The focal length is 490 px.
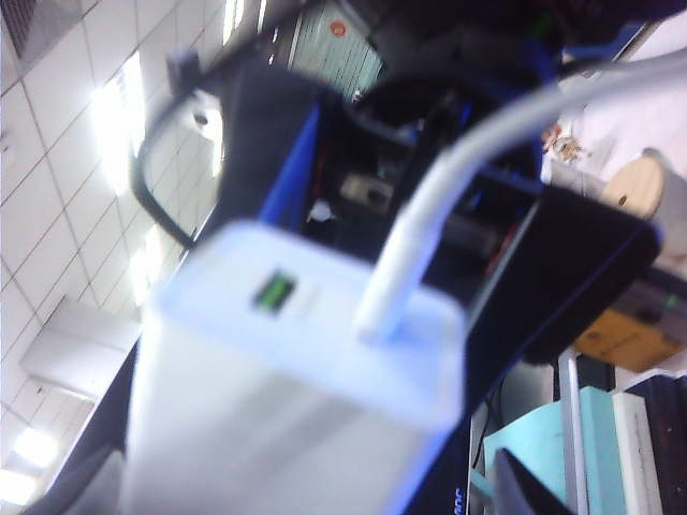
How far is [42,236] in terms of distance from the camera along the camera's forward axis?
274.7 cm

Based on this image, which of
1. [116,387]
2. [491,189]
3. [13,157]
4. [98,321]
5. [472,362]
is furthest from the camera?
[98,321]

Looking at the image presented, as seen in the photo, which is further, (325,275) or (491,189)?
(491,189)

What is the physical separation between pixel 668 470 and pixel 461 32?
1.306ft

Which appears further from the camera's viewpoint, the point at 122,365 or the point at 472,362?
the point at 122,365

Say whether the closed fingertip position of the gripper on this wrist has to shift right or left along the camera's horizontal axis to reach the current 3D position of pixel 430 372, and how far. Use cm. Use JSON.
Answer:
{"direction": "right", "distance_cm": 2.0}

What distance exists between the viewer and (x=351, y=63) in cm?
466.2

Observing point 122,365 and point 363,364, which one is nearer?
point 363,364

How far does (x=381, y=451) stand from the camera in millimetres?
65

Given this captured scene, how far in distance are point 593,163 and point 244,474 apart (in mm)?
836

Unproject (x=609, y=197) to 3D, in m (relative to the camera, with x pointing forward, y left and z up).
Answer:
(0.559, -0.292, 0.069)

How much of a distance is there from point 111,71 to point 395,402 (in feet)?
10.94

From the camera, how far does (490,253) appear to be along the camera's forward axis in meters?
0.15

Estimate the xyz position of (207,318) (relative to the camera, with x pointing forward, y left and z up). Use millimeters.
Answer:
(66, 20, -8)

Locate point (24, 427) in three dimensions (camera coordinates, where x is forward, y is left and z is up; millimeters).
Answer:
(3204, 2158, -1110)

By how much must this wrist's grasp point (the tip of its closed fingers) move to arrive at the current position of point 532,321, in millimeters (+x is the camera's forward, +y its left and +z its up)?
(12, -49, 24)

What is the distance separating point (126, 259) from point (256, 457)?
4.09 metres

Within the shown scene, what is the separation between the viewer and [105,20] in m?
2.68

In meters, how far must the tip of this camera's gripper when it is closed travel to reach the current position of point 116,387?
0.35

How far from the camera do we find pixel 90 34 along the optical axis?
2.59 m

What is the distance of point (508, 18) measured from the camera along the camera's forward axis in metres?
0.18

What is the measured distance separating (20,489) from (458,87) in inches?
168.21

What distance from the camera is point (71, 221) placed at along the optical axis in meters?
2.96

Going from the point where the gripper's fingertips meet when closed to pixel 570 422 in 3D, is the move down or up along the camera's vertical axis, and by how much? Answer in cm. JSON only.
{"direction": "down", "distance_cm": 11.0}

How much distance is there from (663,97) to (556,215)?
70.4 centimetres

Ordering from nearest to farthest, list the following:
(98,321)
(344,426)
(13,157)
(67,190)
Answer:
(344,426) < (13,157) < (67,190) < (98,321)

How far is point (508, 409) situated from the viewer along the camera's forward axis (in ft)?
2.08
